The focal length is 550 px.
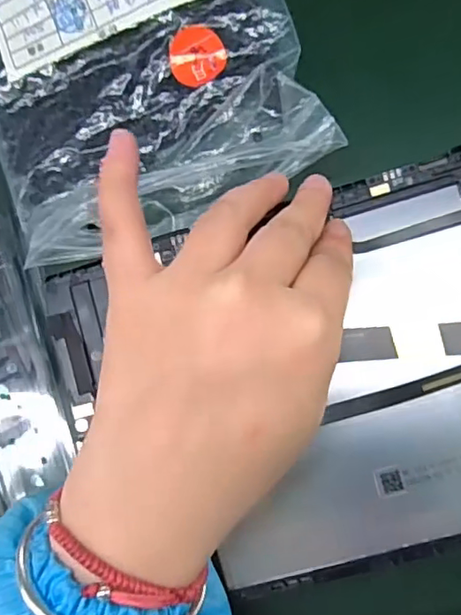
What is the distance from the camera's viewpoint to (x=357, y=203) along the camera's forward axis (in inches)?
8.87

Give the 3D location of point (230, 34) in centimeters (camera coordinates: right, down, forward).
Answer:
(0.2, -11.5, 26.5)

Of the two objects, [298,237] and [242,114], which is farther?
[242,114]

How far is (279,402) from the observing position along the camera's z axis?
0.512 ft

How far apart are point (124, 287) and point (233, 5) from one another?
156mm

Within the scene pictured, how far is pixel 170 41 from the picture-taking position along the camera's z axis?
0.267 metres

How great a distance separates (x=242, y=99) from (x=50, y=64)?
0.299ft

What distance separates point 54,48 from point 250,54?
3.45 inches

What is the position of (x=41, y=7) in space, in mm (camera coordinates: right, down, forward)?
(-81, -128, 278)

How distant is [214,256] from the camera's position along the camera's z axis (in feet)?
0.571

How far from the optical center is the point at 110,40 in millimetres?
273

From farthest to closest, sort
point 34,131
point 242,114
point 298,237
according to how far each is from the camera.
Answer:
point 34,131 > point 242,114 > point 298,237

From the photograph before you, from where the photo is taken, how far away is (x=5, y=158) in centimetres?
27.8

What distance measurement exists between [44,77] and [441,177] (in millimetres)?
182

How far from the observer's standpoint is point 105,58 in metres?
0.274

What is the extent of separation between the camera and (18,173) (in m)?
0.277

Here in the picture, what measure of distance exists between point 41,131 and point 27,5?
0.052 meters

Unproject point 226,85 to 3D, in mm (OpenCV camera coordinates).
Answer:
(0, -94, 262)

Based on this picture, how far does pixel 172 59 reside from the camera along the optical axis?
26.9 centimetres

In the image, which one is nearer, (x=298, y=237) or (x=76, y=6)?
(x=298, y=237)

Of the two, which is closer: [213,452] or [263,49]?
[213,452]

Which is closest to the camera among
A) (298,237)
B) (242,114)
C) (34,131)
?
(298,237)
